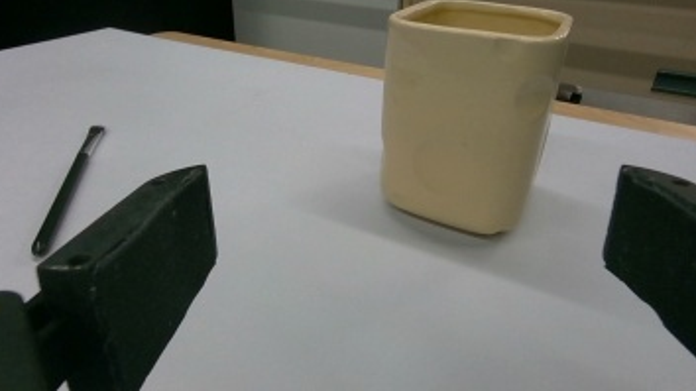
**Question:** In the picture, is moving to the cup from the centre a move towards or away from the right edge?
[a] away from [b] towards
**Answer:** [b]

**Question:** Would panning the wrist camera slightly right bring the cup nearer the image centre?
[a] yes [b] no
**Answer:** [a]

